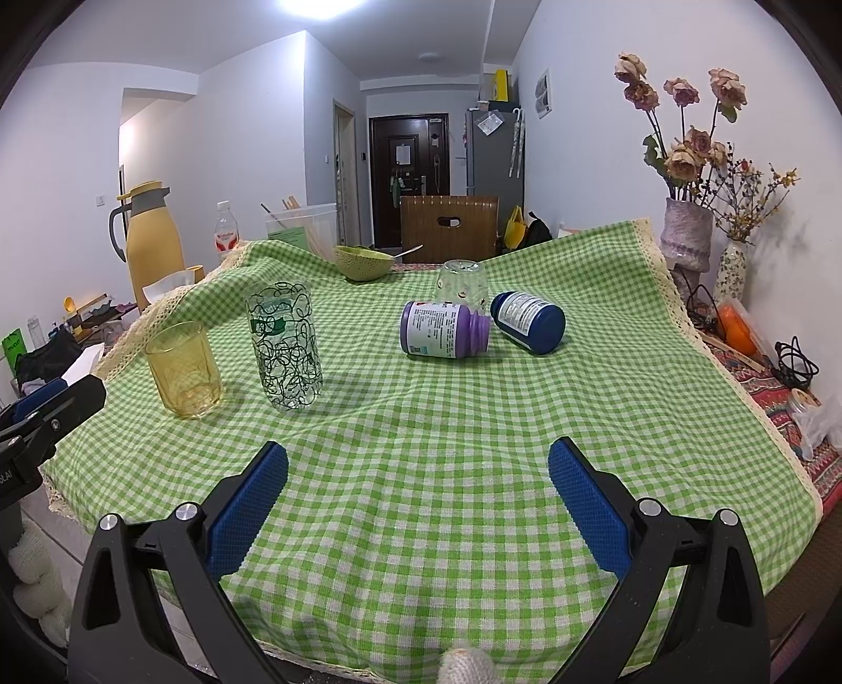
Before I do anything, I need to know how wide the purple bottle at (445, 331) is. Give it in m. 0.060m
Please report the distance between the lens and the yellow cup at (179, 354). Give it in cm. 25.1cm
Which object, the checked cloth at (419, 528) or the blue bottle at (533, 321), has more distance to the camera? the blue bottle
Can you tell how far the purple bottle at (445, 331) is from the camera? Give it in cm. 34.9cm
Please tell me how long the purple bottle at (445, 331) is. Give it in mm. 98mm
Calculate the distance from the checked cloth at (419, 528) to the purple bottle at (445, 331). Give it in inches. 8.4in
